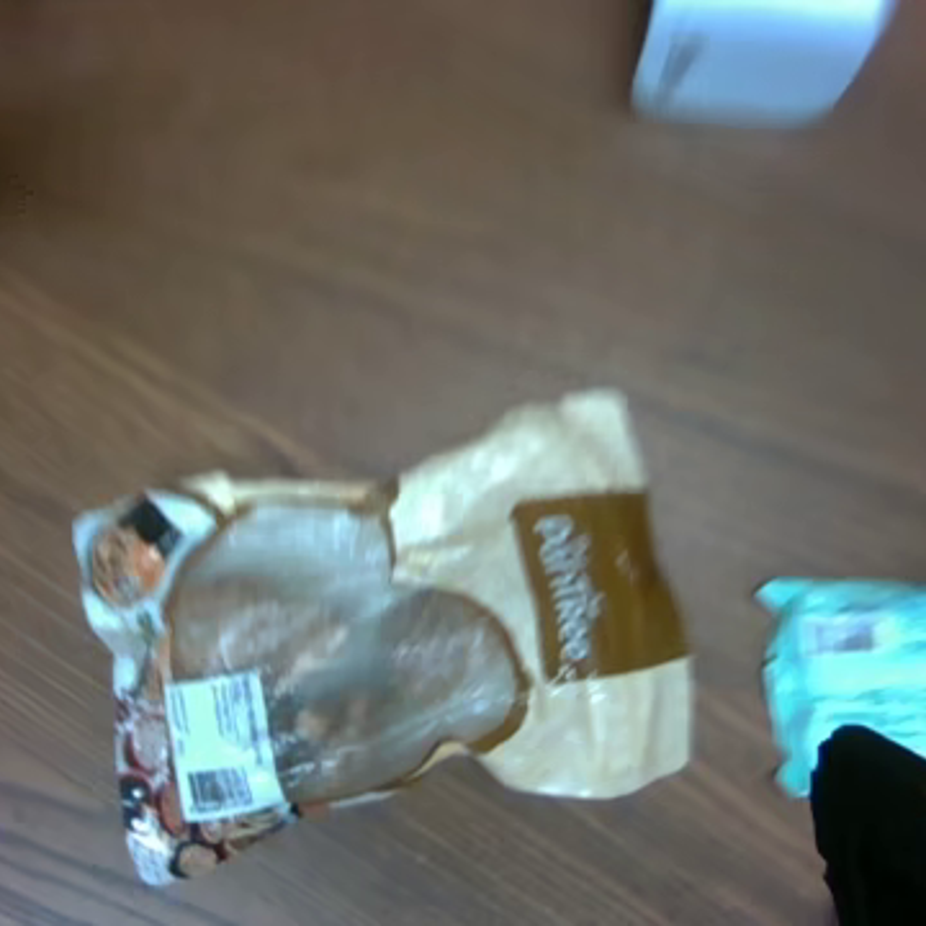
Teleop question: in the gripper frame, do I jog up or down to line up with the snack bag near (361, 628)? down
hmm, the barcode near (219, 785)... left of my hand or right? left
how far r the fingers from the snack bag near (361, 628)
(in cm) 21.8cm
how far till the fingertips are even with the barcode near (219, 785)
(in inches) 5.9in
